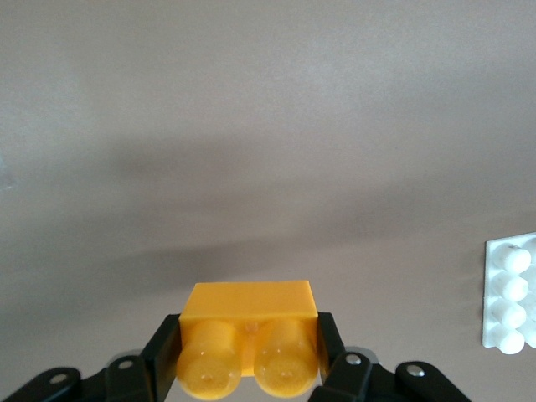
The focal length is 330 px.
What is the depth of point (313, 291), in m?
0.32
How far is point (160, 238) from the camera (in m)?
0.29
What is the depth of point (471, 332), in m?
0.35
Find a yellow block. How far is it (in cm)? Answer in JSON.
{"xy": [243, 328], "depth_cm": 14.5}
